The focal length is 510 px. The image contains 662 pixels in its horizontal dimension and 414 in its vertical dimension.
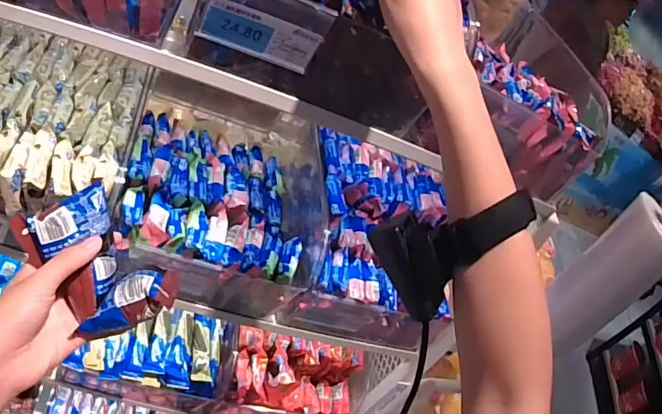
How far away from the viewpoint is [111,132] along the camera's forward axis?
0.522m

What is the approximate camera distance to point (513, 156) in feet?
1.776

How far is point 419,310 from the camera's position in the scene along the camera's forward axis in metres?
0.336

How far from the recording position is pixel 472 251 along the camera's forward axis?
1.006 feet

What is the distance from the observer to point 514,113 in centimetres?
50.0

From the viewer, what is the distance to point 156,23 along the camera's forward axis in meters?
0.375

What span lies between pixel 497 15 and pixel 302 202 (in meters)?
0.432

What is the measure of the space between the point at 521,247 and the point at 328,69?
0.758 ft

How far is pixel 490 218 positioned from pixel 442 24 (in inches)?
4.94

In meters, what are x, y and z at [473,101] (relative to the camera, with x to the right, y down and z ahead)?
(0.096, -0.064, 0.319)

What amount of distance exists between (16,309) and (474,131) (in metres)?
0.309

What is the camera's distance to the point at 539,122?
51.4 cm

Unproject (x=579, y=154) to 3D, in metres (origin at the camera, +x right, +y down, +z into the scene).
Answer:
(0.305, -0.051, 0.556)

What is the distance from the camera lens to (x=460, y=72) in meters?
0.318

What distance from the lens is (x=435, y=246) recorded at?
317 millimetres

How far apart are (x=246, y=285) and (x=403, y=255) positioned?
30.9cm

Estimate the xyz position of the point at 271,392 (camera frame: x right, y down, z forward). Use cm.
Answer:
(-8.0, 30.1, 79.2)
